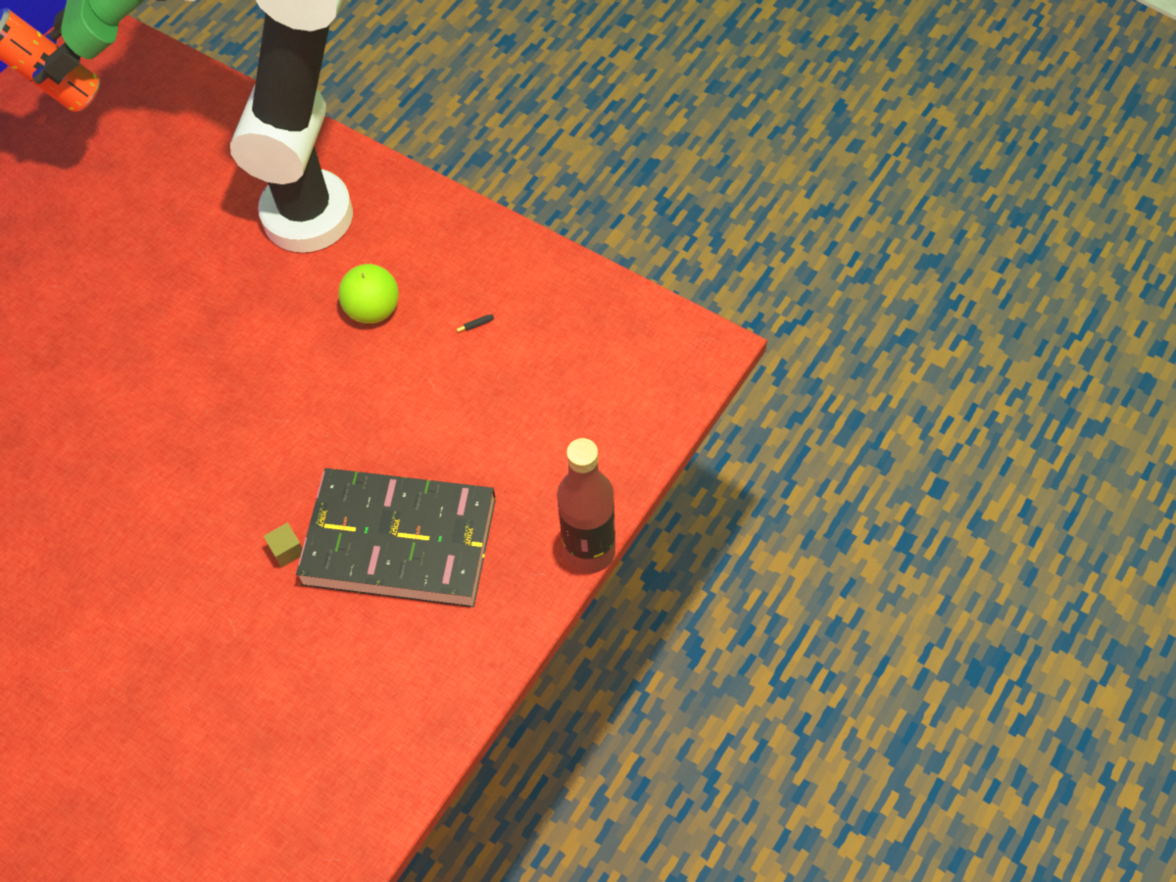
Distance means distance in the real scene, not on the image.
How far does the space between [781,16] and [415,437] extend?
1.657 meters

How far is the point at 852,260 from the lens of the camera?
256.8 cm

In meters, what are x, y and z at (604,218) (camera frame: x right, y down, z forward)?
(0.031, -0.430, 2.634)

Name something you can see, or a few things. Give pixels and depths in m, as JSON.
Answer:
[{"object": "book", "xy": [397, 537], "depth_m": 1.531}, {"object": "bottle", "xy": [586, 511], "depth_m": 1.407}]

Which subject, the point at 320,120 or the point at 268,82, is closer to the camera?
the point at 268,82

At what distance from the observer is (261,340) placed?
1704 mm

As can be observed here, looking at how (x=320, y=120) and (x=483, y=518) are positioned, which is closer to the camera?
(x=483, y=518)

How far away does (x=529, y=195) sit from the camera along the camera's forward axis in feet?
8.749

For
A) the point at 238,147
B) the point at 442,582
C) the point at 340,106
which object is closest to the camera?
the point at 442,582

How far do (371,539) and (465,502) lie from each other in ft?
0.368

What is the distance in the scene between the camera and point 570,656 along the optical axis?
220.2cm

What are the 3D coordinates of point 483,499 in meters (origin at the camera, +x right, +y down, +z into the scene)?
(-0.119, 0.066, 1.551)

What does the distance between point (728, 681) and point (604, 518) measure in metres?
0.829

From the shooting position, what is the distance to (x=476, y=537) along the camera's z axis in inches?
60.16

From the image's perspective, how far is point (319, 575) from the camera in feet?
4.958

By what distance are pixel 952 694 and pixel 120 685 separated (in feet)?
4.193

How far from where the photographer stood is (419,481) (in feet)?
5.134

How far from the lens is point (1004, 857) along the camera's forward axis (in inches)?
79.84
